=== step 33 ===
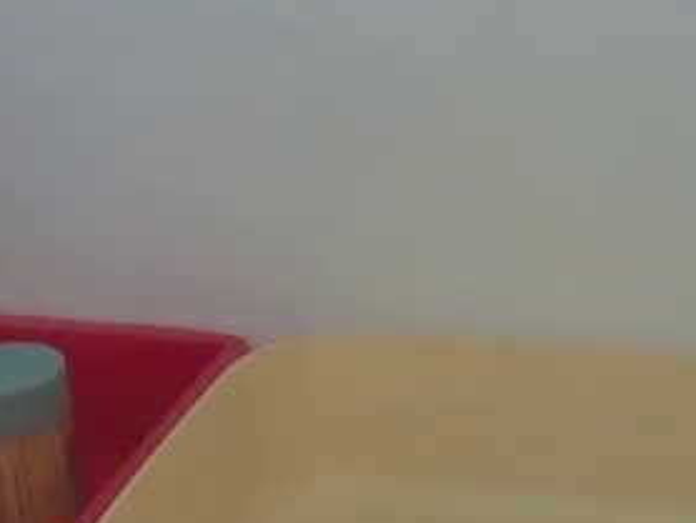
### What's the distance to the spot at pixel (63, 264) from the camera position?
19.7 inches

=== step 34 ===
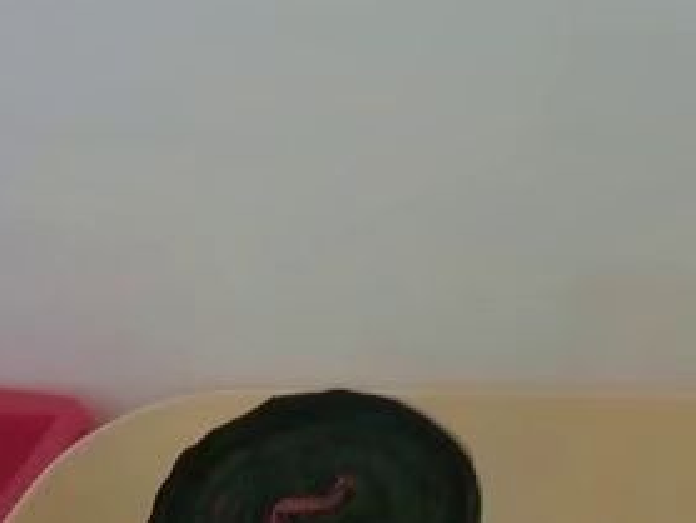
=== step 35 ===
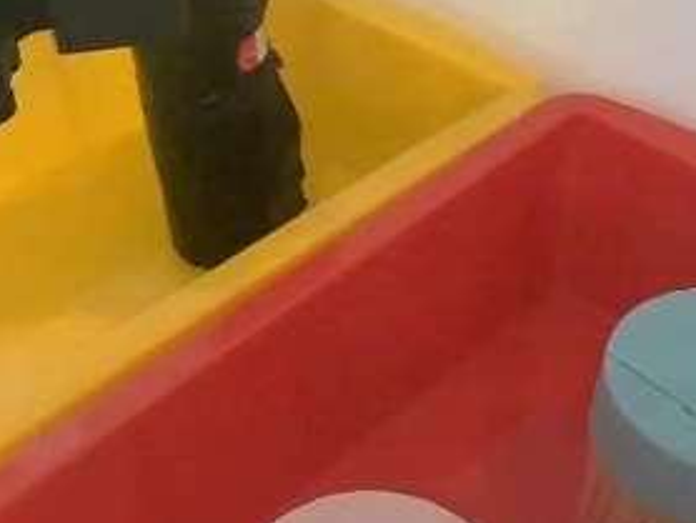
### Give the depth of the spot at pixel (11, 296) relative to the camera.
13.3 inches

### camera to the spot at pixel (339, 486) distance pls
10.7 inches

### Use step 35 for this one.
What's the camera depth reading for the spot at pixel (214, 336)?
9.0 inches

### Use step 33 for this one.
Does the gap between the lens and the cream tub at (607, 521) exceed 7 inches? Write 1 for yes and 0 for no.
1

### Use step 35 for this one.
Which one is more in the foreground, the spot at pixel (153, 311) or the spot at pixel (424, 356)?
the spot at pixel (153, 311)

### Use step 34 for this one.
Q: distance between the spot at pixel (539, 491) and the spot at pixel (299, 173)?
4.8 inches

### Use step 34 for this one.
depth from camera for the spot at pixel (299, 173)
11.3 inches

